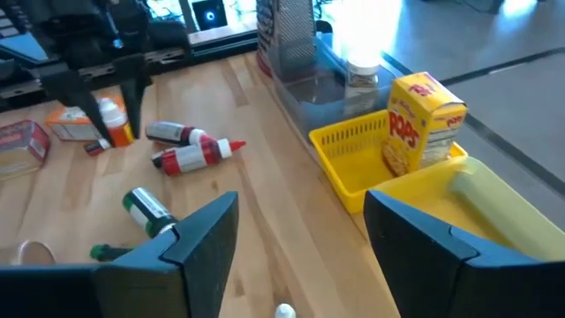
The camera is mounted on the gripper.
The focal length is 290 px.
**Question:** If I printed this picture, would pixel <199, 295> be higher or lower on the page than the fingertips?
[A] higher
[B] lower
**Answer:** B

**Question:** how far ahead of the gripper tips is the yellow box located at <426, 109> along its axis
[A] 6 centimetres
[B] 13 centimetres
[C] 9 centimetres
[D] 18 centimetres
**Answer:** D

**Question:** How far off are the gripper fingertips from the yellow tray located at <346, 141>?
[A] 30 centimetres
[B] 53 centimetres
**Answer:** A

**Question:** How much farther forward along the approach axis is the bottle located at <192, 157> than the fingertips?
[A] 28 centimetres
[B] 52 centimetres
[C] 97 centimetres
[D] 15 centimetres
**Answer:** A

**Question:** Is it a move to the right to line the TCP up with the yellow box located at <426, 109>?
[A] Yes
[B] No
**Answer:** A

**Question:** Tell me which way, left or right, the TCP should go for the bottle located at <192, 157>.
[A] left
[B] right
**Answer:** A

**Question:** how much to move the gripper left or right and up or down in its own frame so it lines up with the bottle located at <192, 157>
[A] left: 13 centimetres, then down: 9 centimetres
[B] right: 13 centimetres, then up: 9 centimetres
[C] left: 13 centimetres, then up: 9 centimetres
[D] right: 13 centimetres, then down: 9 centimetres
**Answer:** A

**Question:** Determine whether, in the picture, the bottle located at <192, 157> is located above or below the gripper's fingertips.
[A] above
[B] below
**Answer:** A

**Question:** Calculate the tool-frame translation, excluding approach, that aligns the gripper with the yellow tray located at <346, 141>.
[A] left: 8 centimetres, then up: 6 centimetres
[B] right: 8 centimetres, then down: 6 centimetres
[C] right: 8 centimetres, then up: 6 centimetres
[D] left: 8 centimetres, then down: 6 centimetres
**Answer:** B

